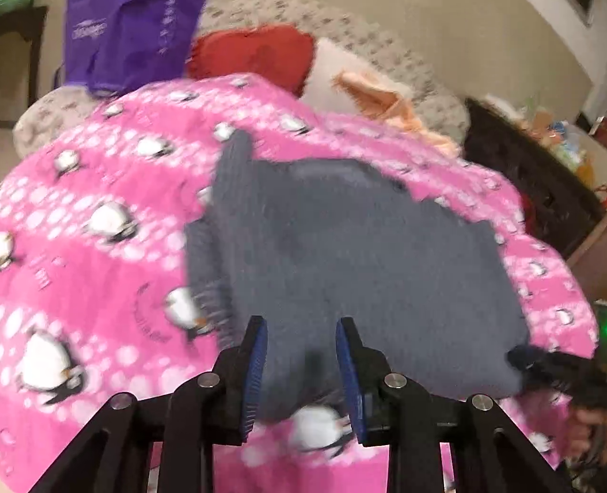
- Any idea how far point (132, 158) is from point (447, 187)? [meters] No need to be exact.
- 0.54 m
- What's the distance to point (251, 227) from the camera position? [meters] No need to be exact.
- 0.23 m
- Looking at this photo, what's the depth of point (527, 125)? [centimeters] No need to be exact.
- 111 cm
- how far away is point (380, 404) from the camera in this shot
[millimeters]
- 73 mm
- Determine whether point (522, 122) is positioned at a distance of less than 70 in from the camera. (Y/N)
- Y
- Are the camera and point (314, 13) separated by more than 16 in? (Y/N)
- Y
